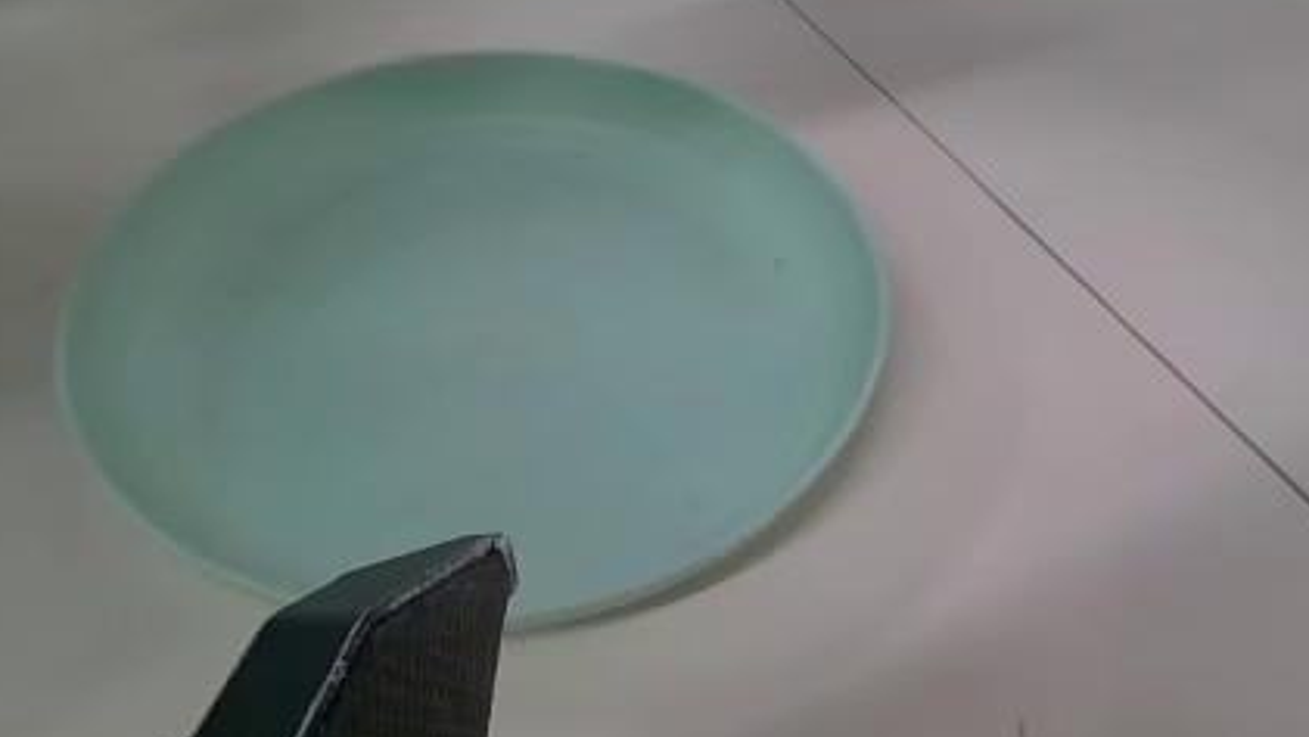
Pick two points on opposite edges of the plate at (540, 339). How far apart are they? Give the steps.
True span ≈ 19.3 cm
Endpoints: (74, 289), (875, 376)
Apparent span = √((875 - 74)² + (376 - 289)²) = 806 px
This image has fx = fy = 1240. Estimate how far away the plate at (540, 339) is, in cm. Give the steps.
Depth = focal length · true span / apparent span = 1240 · 19.3 / 806 = 29.7 cm
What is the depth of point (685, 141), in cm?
36.8
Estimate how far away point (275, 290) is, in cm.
32.1
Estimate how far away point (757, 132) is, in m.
0.362
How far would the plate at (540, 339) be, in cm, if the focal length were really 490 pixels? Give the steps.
Depth = focal length · true span / apparent span = 490 · 19.3 / 806 = 11.7 cm
